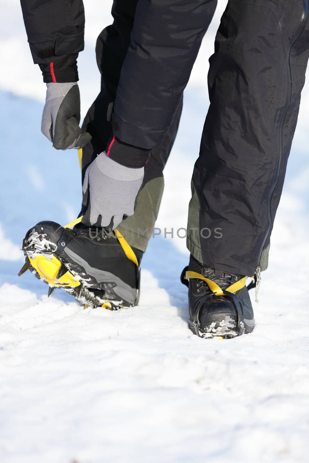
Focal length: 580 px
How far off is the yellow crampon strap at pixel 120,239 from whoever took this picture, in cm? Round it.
Close to 114 cm.
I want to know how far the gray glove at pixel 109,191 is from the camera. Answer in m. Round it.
It's about 1.03 m away.
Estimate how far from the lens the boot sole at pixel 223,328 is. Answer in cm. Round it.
98 cm from the camera.
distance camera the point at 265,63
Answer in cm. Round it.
Around 93 cm.
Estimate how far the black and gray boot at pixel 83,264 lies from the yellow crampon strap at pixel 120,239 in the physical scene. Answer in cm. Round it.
About 11 cm, straight-line.
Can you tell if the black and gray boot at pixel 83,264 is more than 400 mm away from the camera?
Yes.
